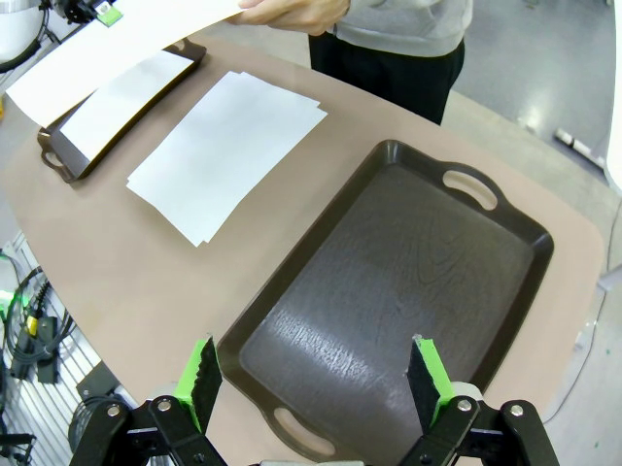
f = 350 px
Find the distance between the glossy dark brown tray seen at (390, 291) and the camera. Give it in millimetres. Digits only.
423
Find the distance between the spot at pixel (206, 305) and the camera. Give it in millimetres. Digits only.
447
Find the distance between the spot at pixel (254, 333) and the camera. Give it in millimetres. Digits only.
423
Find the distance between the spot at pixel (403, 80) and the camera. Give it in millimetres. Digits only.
652
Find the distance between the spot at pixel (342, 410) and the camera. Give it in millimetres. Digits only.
376
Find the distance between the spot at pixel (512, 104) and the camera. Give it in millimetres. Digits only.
1637
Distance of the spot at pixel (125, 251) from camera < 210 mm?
nope
